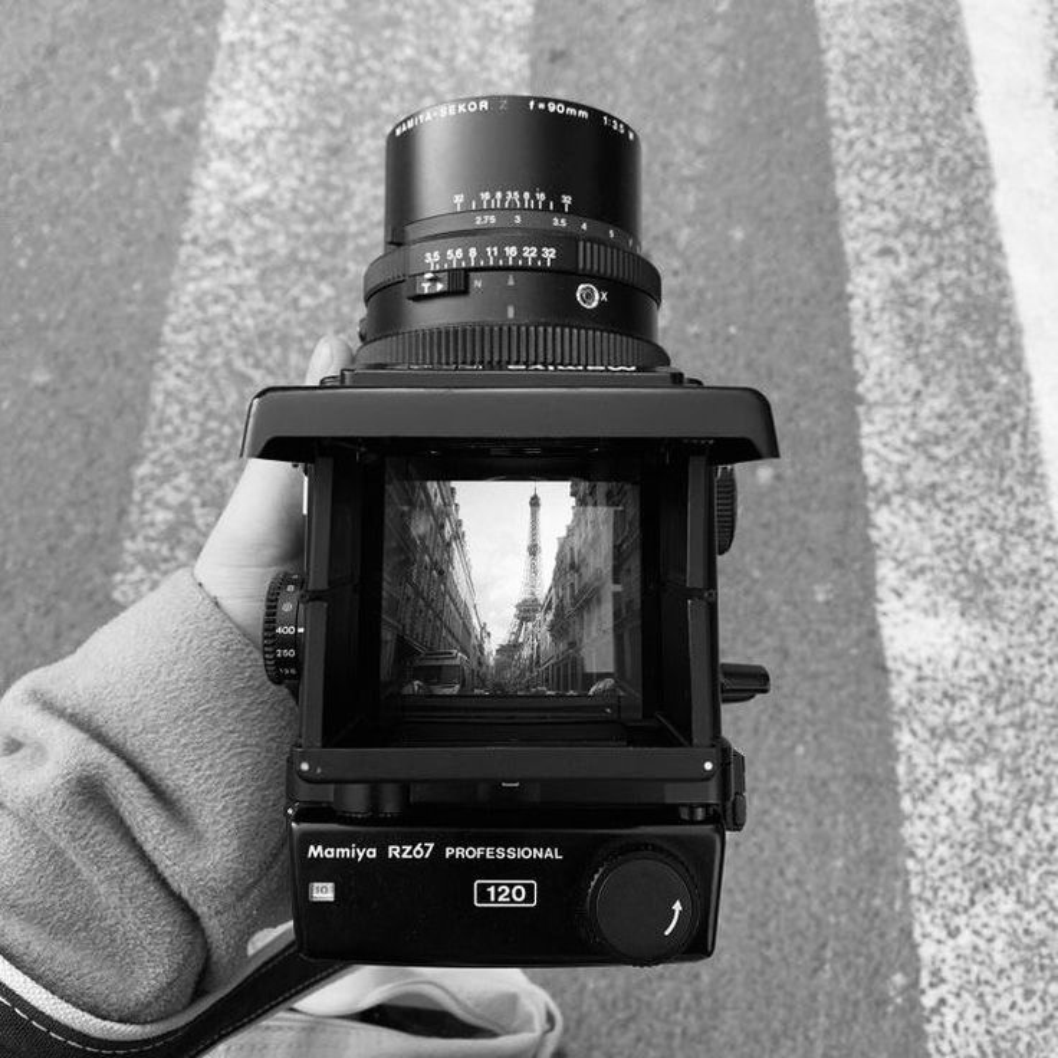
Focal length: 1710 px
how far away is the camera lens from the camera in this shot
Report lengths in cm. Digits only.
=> 47
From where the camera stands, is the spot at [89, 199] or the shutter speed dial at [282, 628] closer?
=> shutter speed dial at [282, 628]
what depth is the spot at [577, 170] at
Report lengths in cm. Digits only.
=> 48
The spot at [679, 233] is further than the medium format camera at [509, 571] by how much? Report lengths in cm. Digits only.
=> 24
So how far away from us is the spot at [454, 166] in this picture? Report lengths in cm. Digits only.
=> 48
